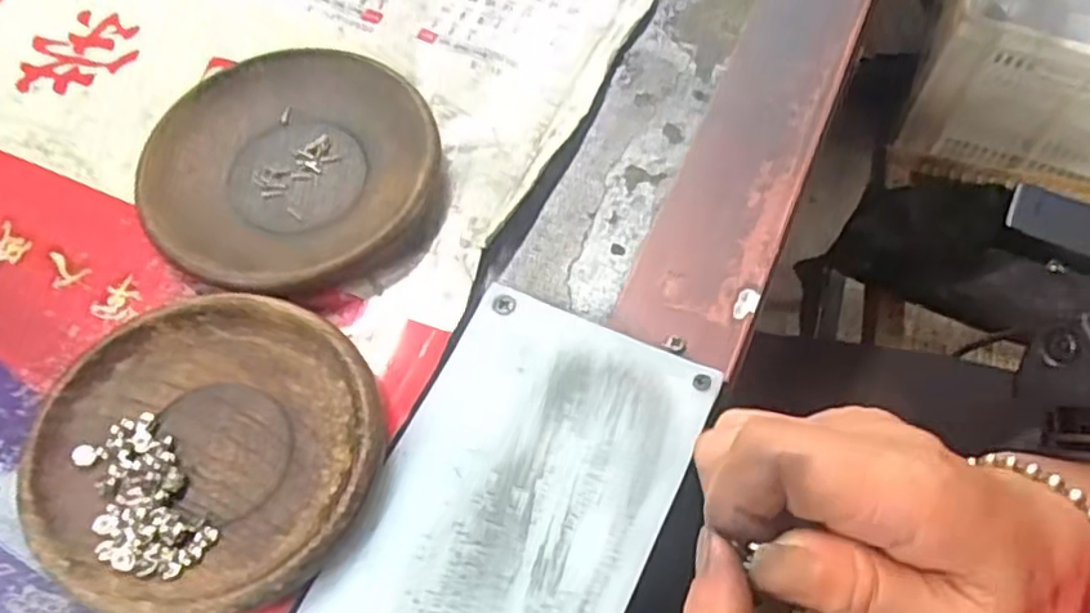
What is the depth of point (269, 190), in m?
0.306
